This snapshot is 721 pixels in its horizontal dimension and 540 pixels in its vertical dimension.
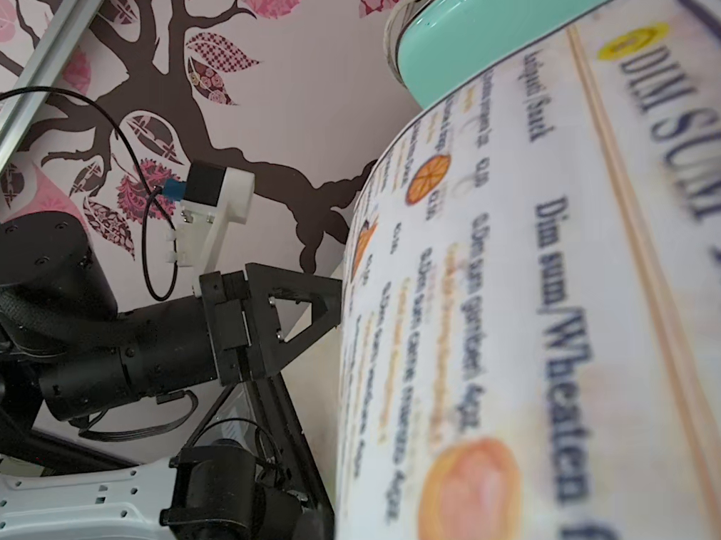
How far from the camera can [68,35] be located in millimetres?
512

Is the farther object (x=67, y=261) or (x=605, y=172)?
(x=67, y=261)

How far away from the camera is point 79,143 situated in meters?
0.581

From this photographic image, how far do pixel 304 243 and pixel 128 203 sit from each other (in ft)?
0.841

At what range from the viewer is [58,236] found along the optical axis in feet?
0.824

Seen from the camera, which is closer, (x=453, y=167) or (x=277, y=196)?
(x=453, y=167)

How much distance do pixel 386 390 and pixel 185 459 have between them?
0.427m

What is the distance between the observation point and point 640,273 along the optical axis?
0.203 ft

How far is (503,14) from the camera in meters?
0.403

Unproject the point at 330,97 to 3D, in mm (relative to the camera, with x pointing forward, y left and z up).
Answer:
(672, 44, 227)

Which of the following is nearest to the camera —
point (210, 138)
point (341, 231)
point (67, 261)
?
point (67, 261)

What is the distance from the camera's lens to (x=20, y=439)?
28.9 centimetres

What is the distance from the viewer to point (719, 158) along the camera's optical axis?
0.064 meters

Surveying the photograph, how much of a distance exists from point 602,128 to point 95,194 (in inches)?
25.99

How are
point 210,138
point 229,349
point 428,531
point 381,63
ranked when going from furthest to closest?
point 381,63 > point 210,138 > point 229,349 > point 428,531

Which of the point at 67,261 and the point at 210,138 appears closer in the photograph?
the point at 67,261

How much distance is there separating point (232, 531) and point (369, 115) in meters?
0.529

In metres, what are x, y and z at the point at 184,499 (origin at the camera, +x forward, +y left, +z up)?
(0.432, 0.163, -0.196)

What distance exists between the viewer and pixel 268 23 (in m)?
0.610

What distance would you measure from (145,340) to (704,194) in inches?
11.56

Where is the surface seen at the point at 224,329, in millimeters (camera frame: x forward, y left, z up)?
(284, 83, -33)

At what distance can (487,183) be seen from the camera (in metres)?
0.086
